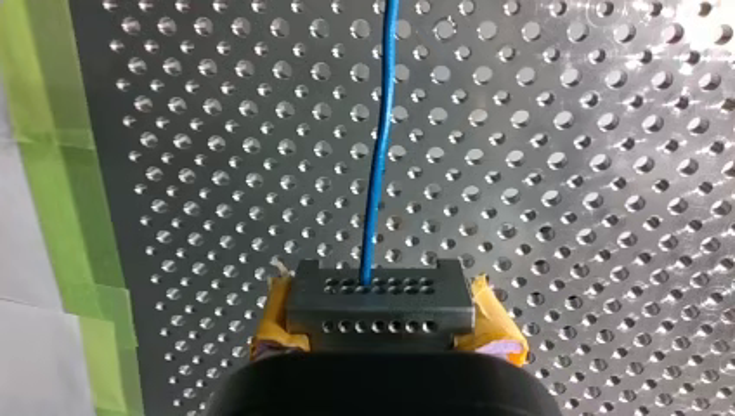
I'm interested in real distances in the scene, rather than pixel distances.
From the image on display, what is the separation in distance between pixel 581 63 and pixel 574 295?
12.4 cm

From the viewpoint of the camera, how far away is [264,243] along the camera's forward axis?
0.310m

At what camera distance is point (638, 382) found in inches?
11.93

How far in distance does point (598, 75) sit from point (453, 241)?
0.109 metres

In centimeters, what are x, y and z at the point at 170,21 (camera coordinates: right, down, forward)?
(-10.1, -10.2, 26.5)

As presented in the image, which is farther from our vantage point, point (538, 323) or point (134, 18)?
point (538, 323)

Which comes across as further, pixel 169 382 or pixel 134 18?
pixel 169 382

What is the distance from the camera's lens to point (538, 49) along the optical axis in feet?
0.793

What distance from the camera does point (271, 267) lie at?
314 millimetres

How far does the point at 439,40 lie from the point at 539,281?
139mm

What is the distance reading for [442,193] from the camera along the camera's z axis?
277 mm

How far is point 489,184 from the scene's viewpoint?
27.1cm

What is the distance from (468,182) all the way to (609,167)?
0.068 meters

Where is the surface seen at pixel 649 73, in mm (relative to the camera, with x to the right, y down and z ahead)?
(127, -68, 238)

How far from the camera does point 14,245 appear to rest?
339 mm

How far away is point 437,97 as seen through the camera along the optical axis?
25.8 centimetres

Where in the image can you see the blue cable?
(378,156)

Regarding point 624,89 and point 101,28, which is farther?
point 101,28
